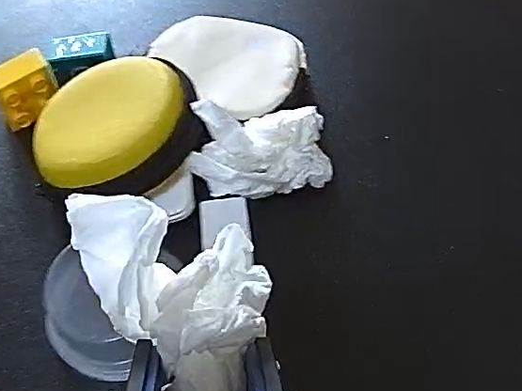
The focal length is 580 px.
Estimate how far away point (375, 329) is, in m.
0.212
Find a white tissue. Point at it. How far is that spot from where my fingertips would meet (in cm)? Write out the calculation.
Where the fingertips would meet: at (201, 377), depth: about 12.9 cm
White tissue: at (263, 156), depth: about 23.1 cm
Ahead = object depth - fingertip depth = 23.1 - 12.9 = 10.2 cm
Right of the fingertips: about 2.6 cm
Down from the fingertips: about -6.1 cm
Straight-line distance = sqrt(ahead^2 + right^2 + down^2) = sqrt(10.2^2 + 2.6^2 + (-6.1)^2) = 12.2 cm
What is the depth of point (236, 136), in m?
0.231
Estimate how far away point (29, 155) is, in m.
0.289
